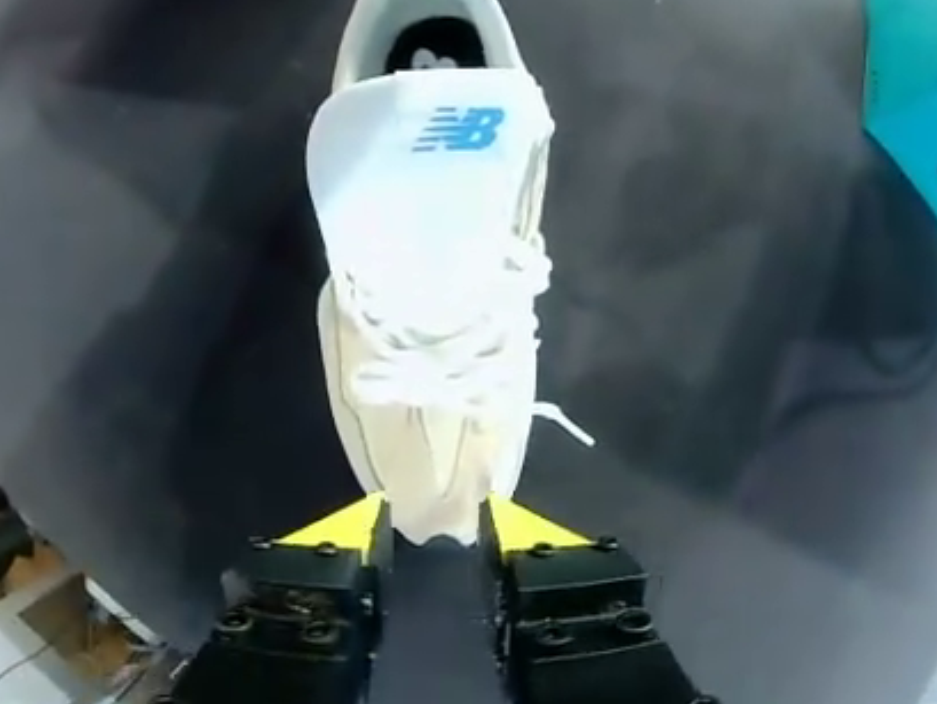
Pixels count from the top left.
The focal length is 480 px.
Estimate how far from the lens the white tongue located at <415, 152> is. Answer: About 13.2 cm.
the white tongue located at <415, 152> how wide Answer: My estimate is 6.4 cm.
